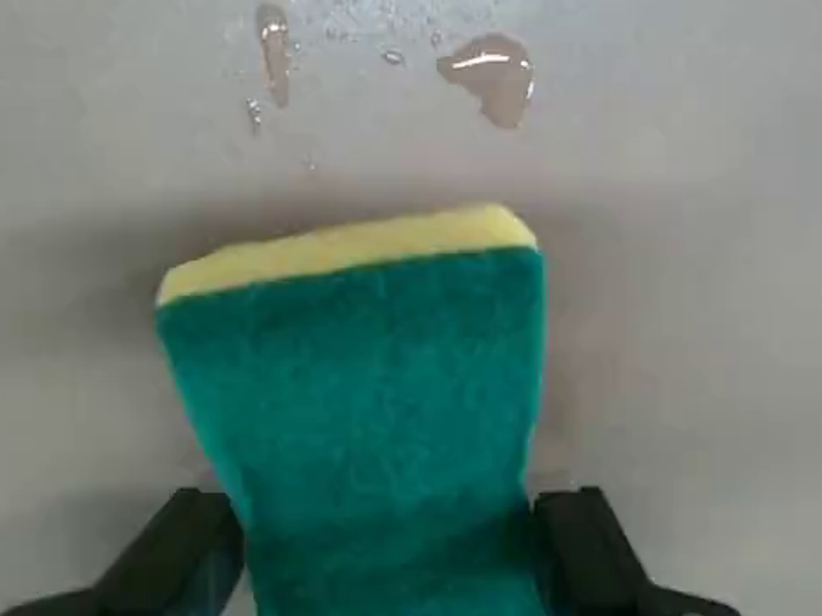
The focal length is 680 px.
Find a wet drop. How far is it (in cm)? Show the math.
Location: (493, 69)
Edge pixels: (465, 45), (527, 103)
Size in the image = sqrt((527 - 465)^2 + (103 - 45)^2) = 85 px
Physical size: about 1.8 cm
Depth = focal length * physical size / size in the image = 680 * 1.8 / 85 = 14.4 cm
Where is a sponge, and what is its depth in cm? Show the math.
Location: (356, 365)
Edge pixels: (223, 488), (530, 434)
Size in the image = sqrt((530 - 223)^2 + (488 - 434)^2) = 312 px
Physical size: about 5.8 cm
Depth = focal length * physical size / size in the image = 680 * 5.8 / 312 = 12.6 cm
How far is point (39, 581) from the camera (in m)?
0.171
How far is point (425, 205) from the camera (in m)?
0.152
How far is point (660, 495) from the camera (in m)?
0.175
